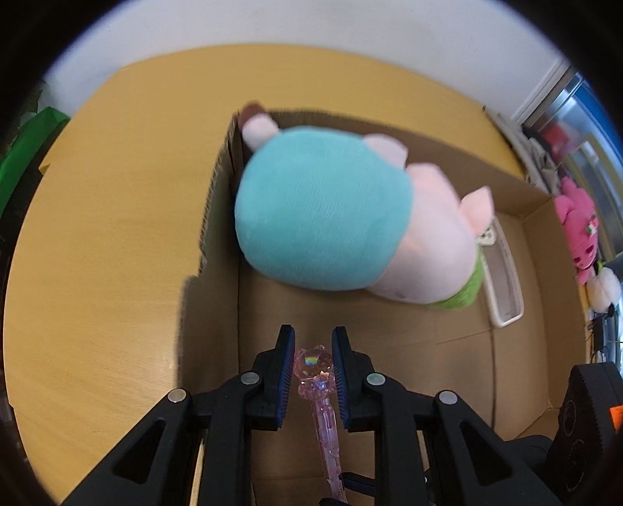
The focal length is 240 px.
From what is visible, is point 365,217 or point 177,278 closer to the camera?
point 365,217

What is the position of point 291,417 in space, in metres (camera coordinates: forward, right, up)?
(0.150, -0.015, -0.108)

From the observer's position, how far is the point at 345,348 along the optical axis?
9.4 cm

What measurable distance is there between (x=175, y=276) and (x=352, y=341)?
154 millimetres

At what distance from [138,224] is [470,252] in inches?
10.90

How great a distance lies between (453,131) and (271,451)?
0.544 meters

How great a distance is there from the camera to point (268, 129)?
120 mm

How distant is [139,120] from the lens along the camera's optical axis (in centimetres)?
23.1

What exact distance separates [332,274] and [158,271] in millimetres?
150

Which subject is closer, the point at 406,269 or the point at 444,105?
the point at 406,269

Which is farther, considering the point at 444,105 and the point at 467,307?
the point at 444,105

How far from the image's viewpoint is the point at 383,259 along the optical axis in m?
0.126

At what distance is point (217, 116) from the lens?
25.0 cm

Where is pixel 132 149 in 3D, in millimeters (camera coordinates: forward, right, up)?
(211, -227, 151)

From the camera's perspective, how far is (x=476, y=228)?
13.4 centimetres

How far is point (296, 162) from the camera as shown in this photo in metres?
0.106

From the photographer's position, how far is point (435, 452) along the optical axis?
1.93 inches

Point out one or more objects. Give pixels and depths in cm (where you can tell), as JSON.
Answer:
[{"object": "bright pink plush", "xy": [580, 230]}, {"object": "yellow wooden tabletop", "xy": [117, 234], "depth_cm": 17.5}, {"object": "open brown cardboard box", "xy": [518, 249]}]
